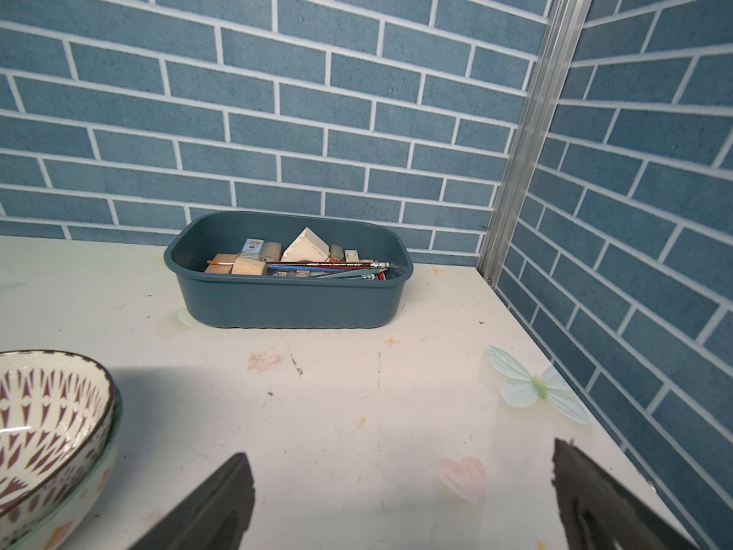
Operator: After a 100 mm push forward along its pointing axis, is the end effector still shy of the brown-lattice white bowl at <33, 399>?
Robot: No
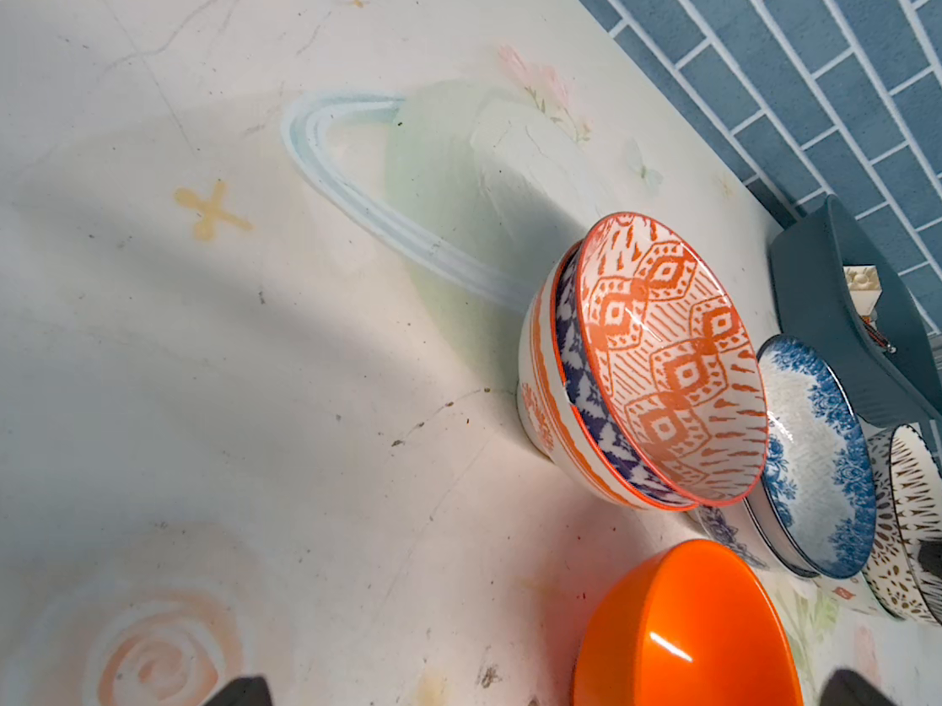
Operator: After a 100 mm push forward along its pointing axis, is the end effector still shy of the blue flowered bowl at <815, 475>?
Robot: Yes
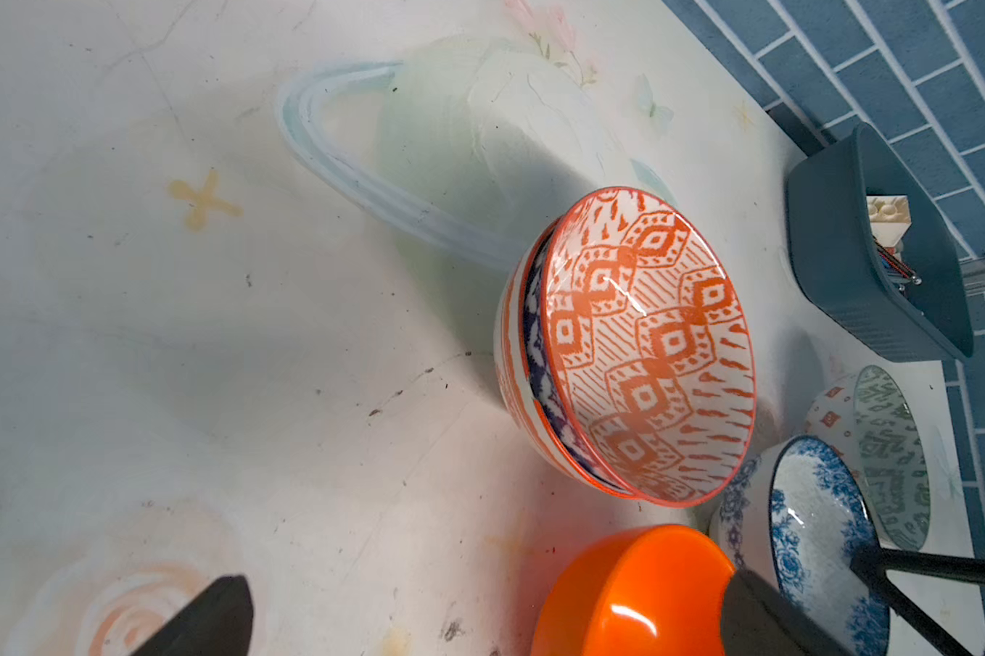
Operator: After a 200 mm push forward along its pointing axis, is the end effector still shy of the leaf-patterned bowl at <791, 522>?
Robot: No
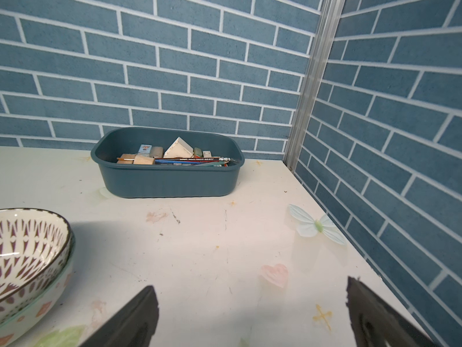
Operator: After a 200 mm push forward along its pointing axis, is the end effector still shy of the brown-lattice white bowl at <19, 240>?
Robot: No
